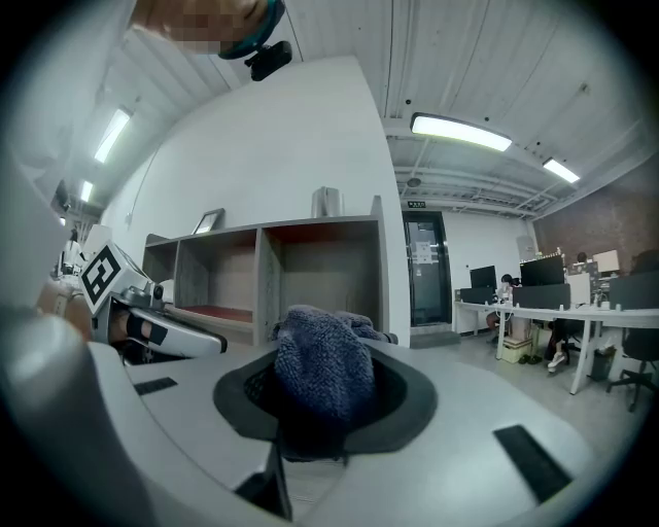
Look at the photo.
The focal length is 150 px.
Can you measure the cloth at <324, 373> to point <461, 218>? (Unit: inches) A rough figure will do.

167

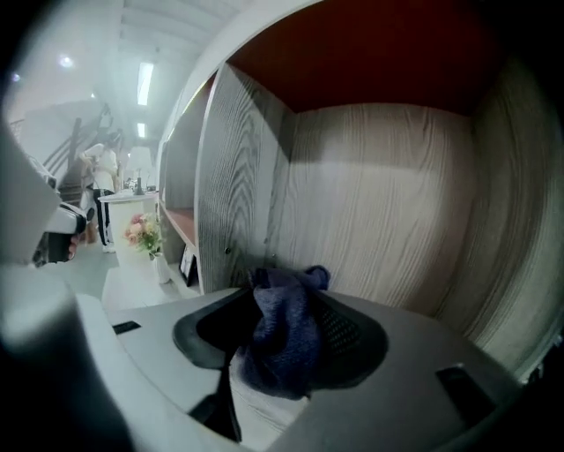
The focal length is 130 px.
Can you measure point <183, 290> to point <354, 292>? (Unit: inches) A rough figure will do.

23

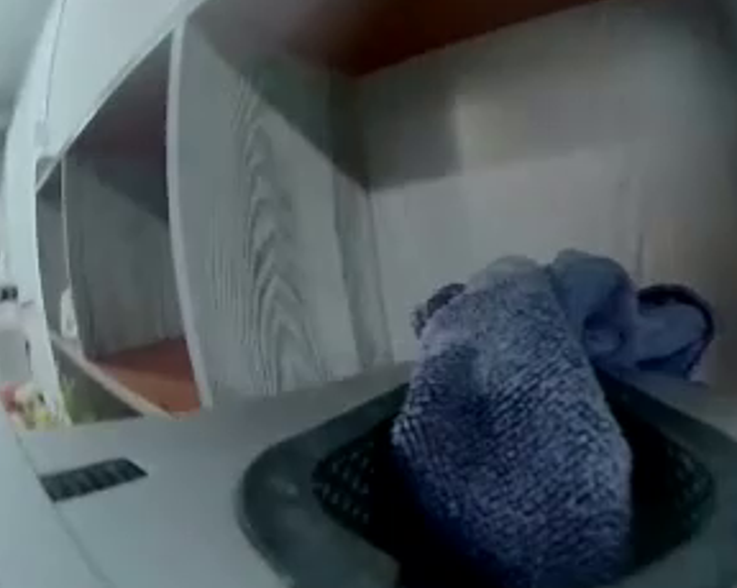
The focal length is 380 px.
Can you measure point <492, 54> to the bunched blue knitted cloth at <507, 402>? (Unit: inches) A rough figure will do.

8

